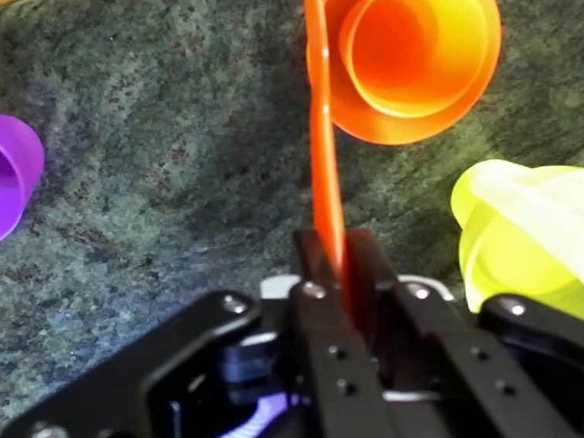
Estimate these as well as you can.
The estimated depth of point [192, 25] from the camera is 15.1 in.
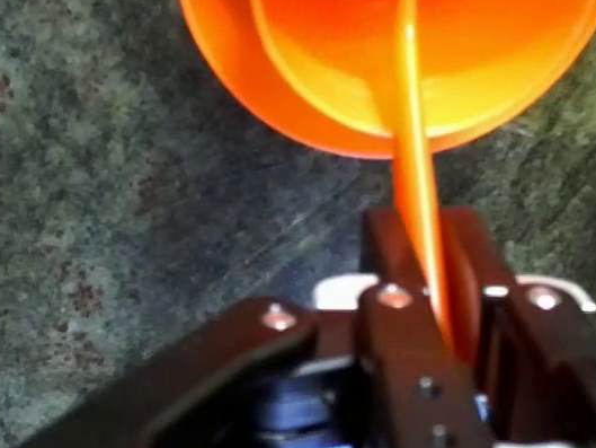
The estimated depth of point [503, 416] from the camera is 5.3 in.
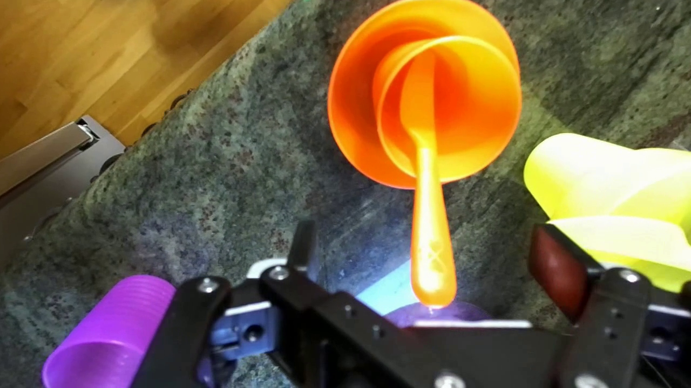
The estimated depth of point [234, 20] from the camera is 42.2 in.
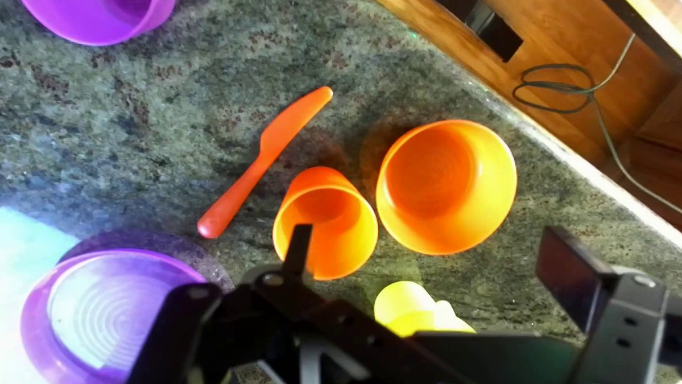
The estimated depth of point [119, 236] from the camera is 14.9 in.
